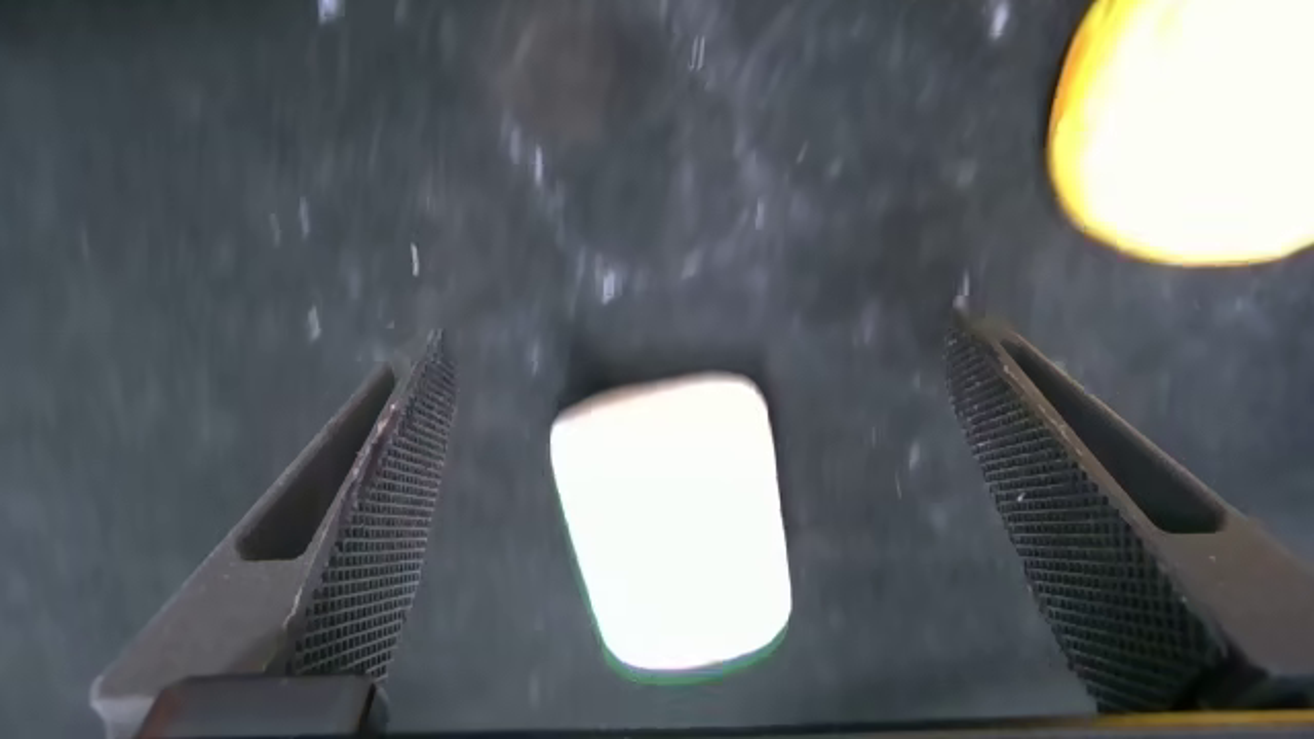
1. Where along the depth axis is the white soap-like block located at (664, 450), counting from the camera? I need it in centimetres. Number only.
18.4
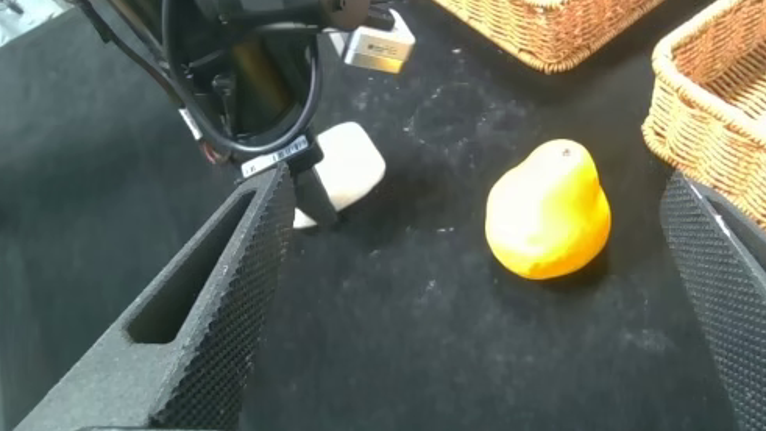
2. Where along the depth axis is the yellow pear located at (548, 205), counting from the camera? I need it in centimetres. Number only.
26.8
